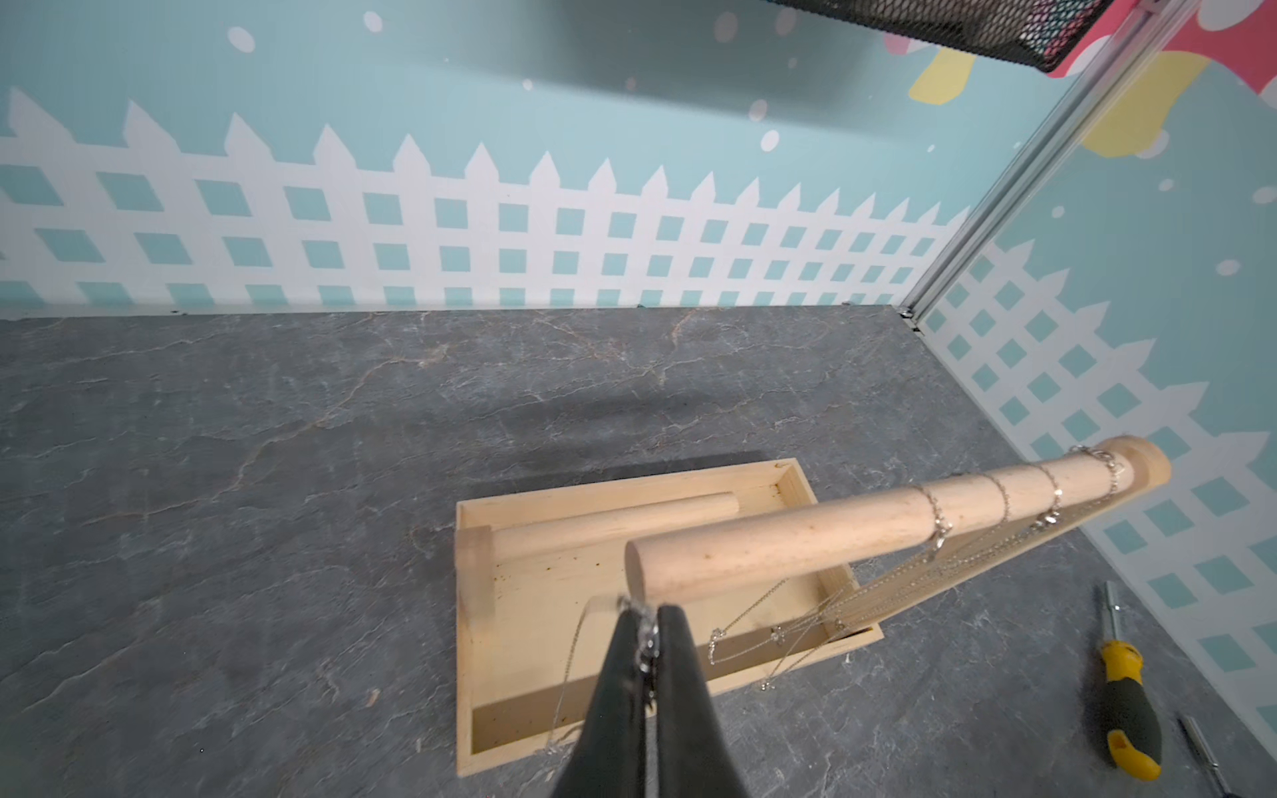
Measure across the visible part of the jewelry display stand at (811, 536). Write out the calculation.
Actual size ≈ 36.4 cm
Opposite edges: (457, 640), (1142, 439)
Apparent size = √((1142 - 457)² + (640 - 439)²) = 714 px
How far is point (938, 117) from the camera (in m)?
0.53
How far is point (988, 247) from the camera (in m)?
0.67
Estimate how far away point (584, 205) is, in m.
0.48
